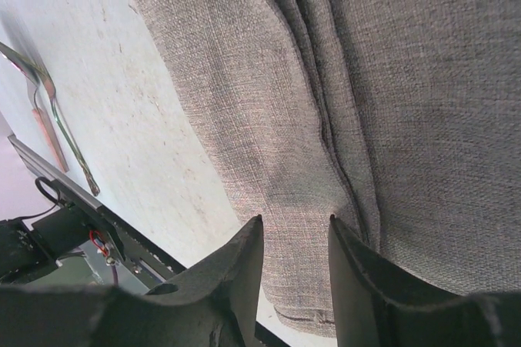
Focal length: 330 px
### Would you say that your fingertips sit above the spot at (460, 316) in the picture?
Yes.

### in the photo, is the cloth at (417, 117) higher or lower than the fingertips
Higher.

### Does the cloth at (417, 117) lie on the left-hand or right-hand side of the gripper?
Right.

